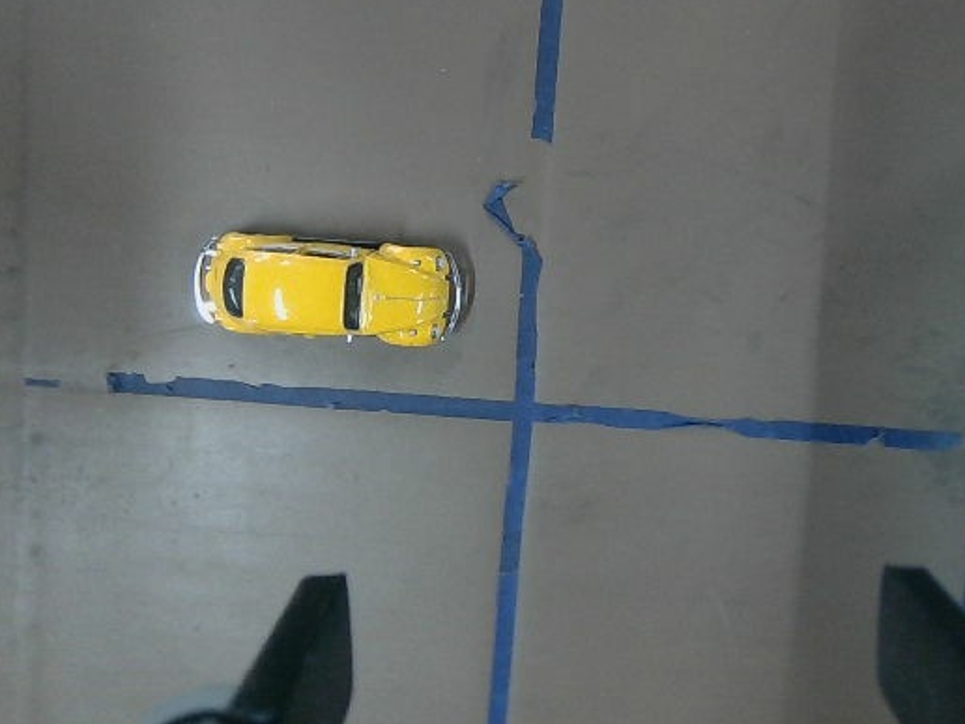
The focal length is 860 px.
In image terms, is the yellow beetle car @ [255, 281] left of the end effector?
A. Yes B. No

A.

Please report the distance between the lens and the yellow beetle car.
A. 762 millimetres B. 389 millimetres

B.

